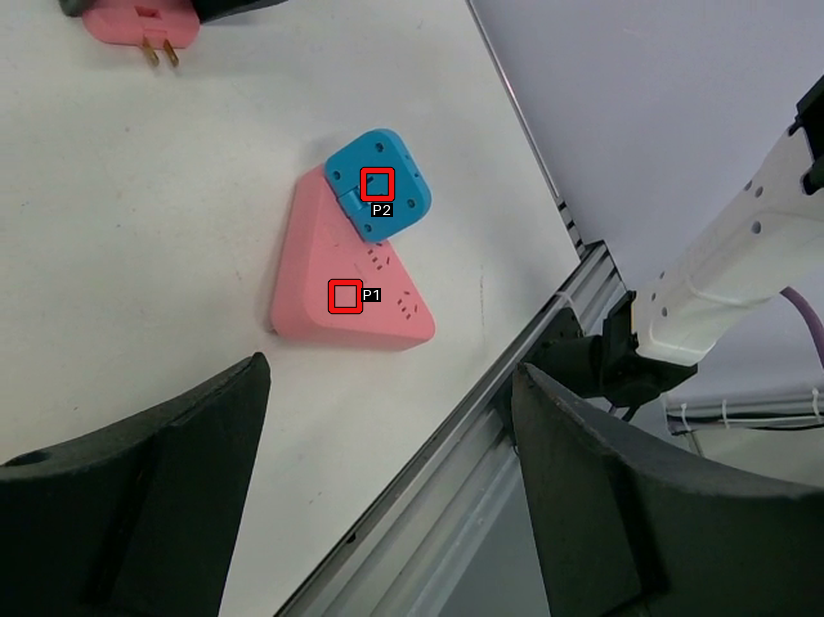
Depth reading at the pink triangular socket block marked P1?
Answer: Close to 31.8cm.
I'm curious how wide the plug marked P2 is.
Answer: Just about 5.7cm.
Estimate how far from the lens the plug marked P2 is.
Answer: The camera is 32.5cm from the plug marked P2.
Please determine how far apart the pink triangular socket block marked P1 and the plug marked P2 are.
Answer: They're about 7.5cm apart.
